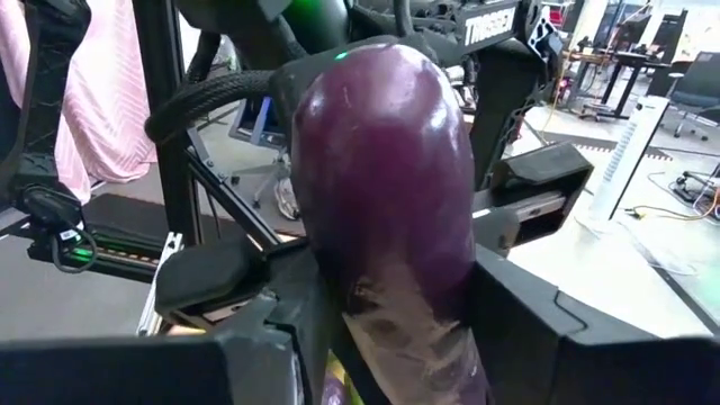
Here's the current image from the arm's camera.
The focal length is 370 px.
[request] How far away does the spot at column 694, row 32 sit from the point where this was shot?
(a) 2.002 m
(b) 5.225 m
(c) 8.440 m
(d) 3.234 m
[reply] (d)
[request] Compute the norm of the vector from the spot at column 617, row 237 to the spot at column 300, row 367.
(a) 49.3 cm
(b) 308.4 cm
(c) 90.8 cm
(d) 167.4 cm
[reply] (b)
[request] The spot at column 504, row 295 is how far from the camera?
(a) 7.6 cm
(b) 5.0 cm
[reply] (a)
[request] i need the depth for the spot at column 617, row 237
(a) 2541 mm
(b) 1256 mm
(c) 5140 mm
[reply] (a)
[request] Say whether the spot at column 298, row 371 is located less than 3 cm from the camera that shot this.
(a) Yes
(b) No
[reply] (b)
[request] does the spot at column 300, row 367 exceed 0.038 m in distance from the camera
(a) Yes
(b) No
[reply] (a)
